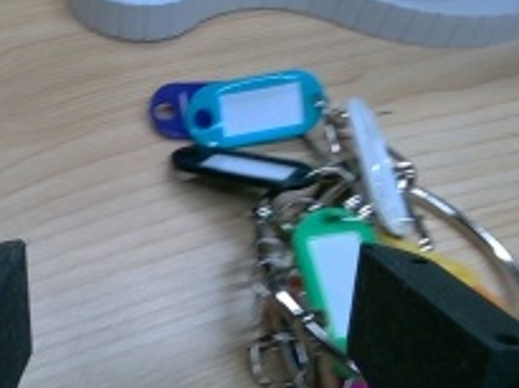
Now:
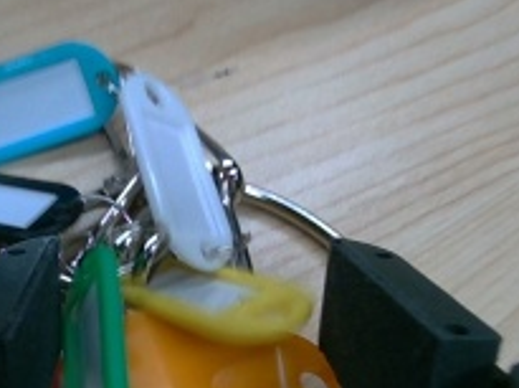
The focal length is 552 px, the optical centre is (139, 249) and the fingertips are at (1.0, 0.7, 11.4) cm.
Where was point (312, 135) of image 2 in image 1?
[451, 163]
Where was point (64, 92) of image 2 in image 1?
[286, 104]
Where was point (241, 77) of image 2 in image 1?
[397, 117]
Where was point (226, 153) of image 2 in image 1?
[404, 158]
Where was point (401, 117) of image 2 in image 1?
[517, 160]
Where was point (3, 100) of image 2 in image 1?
[245, 102]
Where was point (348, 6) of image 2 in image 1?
[473, 80]
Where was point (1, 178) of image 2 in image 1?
[242, 154]
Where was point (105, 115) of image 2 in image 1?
[309, 124]
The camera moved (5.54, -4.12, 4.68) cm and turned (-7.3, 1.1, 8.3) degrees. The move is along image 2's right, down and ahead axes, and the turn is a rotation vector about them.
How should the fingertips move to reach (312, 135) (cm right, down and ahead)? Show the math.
Same point in image 1: (451, 163)
Lens distortion: small
Without the rotation = (451, 163) rotated by (7.3, -1.1, -8.3) degrees = (426, 46)
Shift in x = 426 − 312 = 114 px
Pixels from centre = 426 − 139 = 287 px
Depth = (focal length × move right − pixels from centre × move ahead) ÷ shift = (552 × 5.54 − 287 × 4.68) ÷ 114 = (3058.08 − 1343.16) ÷ 114 = 1714.92 ÷ 114 = 15.0 cm
Right of the camera = (x − centre x) × depth ÷ focal length = (312 − 139) × 15.0 ÷ 552 = 4.7 cm
Down from the camera = (y − centre y) × depth ÷ focal length = (135 − 249) × 15.0 ÷ 552 = -3.1 cm
From the fingertips = (right, down, depth) − fingertips = (4.7, -3.1, 15.0) − (1.0, 0.7, 11.4) = (3.7, -3.8, 3.6) cm
Between the fingers? no
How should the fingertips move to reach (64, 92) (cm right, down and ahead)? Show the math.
Same point in image 1: (286, 104)
Lens distortion: small
Without the rotation = (286, 104) rotated by (7.3, -1.1, -8.3) degrees = (253, 7)
Shift in x = 253 − 64 = 189 px
Pixels from centre = 253 − 139 = 114 px
Depth = (focal length × move right − pixels from centre × move ahead) ÷ shift = (552 × 5.54 − 114 × 4.68) ÷ 189 = (3058.08 − 533.52) ÷ 189 = 2524.56 ÷ 189 = 13.4 cm
Right of the camera = (x − centre x) × depth ÷ focal length = (64 − 139) × 13.4 ÷ 552 = -1.8 cm
Down from the camera = (y − centre y) × depth ÷ focal length = (92 − 249) × 13.4 ÷ 552 = -3.8 cm
From the fingertips = (right, down, depth) − fingertips = (-1.8, -3.8, 13.4) − (1.0, 0.7, 11.4) = (-2.8, -4.5, 2.0) cm
Between the fingers? no
